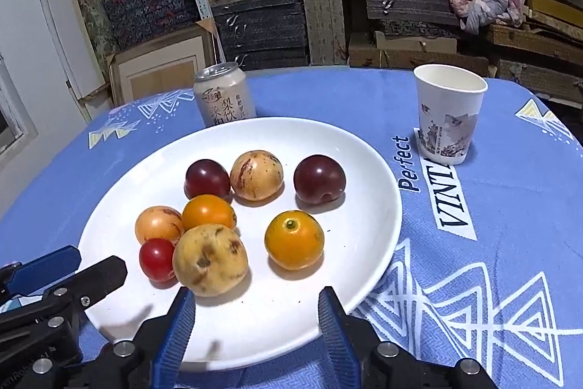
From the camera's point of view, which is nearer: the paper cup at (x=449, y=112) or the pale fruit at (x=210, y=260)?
the pale fruit

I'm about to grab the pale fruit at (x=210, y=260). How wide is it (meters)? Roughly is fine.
Around 0.04m across.

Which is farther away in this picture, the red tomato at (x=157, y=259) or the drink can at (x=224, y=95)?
The drink can is further.

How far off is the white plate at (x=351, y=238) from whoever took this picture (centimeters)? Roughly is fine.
It's 19cm away.

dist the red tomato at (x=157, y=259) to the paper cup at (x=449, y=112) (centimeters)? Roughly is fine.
It comes to 26cm.

